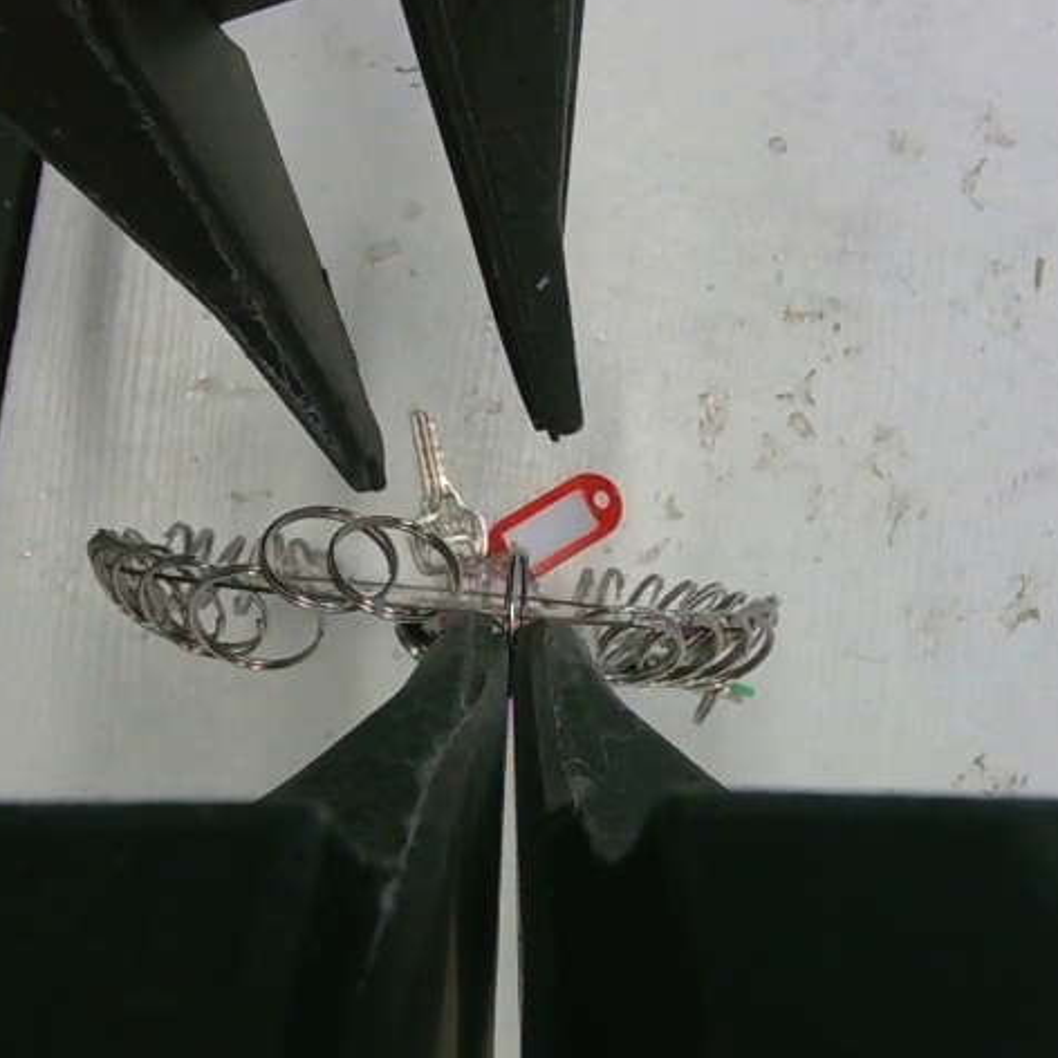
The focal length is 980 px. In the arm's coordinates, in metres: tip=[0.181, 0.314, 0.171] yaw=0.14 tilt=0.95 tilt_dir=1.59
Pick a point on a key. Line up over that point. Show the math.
Key: at (440, 496)
Going straight down, the gripper lands at: (436, 609)
Error right in the picture ≈ 0.001 m
Error up in the picture ≈ 0.036 m
Picture right, in the arm's axes = (cos(yaw), sin(yaw)) = (cos(0.14), sin(0.14)) = (0.990, 0.140)
Picture up, in the arm's axes = (-sin(yaw), cos(yaw)) = (-0.140, 0.990)
Move = error right × picture right + error up × picture up = 0.001 × (0.990, 0.140) + 0.036 × (-0.140, 0.990) = (-0.004, 0.036) m
Target = tip + move = (0.181, 0.314) + (-0.004, 0.036) = (0.177, 0.350) m
Length of the move = √((-0.004)² + 0.036²) = 0.036 m
Lined up before moving (within 0.02 m)? 0.036 ≥ 0.02, so no
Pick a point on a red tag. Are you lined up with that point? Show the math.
Red tag: at (565, 521)
Going straight down, the gripper lands at: (436, 609)
Error right in the picture ≈ 0.044 m
Error up in the picture ≈ 0.029 m
Picture right, in the arm's axes = (cos(yaw), sin(yaw)) = (cos(0.14), sin(0.14)) = (0.990, 0.140)
Picture up, in the arm's axes = (-sin(yaw), cos(yaw)) = (-0.140, 0.990)
Move = error right × picture right + error up × picture up = 0.044 × (0.990, 0.140) + 0.029 × (-0.140, 0.990) = (0.039, 0.035) m
Target = tip + move = (0.181, 0.314) + (0.039, 0.035) = (0.220, 0.349) m
Length of the move = √(0.039² + 0.035²) = 0.052 m
Lined up (within 0.02 m)? 0.052 ≥ 0.02, so no
